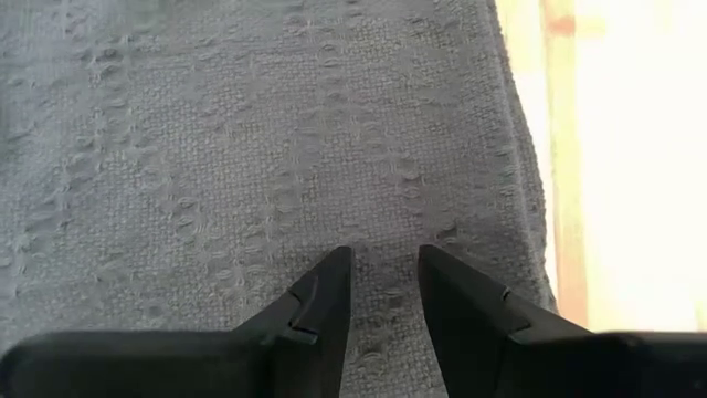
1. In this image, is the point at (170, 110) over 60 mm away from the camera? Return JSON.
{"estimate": true}
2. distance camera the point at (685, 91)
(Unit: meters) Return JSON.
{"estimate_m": 0.129}
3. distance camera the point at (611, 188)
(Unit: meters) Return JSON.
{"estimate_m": 0.122}
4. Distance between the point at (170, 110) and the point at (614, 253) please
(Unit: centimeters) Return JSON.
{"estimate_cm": 15.6}
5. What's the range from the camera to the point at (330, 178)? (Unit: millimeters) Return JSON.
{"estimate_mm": 117}
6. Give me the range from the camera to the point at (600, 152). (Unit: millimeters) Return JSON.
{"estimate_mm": 124}
